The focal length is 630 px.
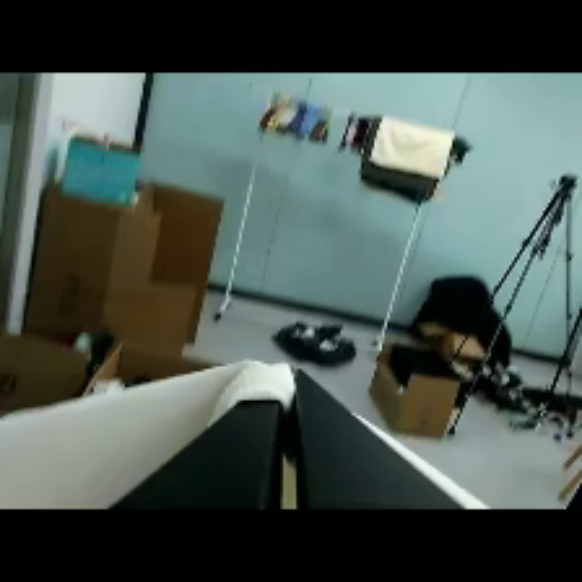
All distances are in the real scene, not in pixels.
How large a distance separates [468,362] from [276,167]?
1.650 meters

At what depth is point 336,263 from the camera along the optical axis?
12.899 ft

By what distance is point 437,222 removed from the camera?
3839mm

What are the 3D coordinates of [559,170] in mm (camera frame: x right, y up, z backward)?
(1730, 787, -3752)

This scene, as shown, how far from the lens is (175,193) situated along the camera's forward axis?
289.9 centimetres

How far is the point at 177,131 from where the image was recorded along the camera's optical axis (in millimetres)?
3611

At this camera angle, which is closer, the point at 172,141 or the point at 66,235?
the point at 66,235

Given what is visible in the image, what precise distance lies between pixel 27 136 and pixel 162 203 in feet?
4.235

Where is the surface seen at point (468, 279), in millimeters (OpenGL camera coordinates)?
(1242, 136, -3940)

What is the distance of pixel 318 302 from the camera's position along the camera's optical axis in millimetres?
3996

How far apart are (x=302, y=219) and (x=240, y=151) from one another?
0.553m

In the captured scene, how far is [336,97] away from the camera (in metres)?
3.552

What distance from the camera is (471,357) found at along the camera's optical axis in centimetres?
378.5

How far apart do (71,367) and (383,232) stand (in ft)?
8.790

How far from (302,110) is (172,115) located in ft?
2.520

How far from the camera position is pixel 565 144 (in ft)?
12.140

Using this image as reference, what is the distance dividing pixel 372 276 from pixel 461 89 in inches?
47.74

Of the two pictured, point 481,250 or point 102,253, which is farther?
point 481,250

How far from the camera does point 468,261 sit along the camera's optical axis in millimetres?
3931

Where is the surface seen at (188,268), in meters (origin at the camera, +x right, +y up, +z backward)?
(-0.405, 0.155, -3.025)

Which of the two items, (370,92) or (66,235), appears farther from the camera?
(370,92)
